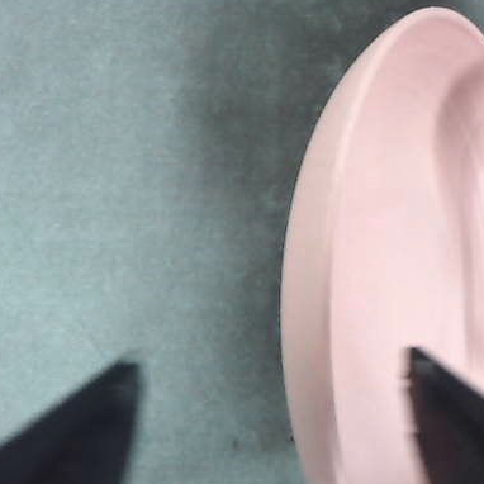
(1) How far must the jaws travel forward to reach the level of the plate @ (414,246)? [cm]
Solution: 11.5 cm from the fingertips.
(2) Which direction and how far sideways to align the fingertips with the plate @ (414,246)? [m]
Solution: 0.057 m right to line up with the plate @ (414,246).
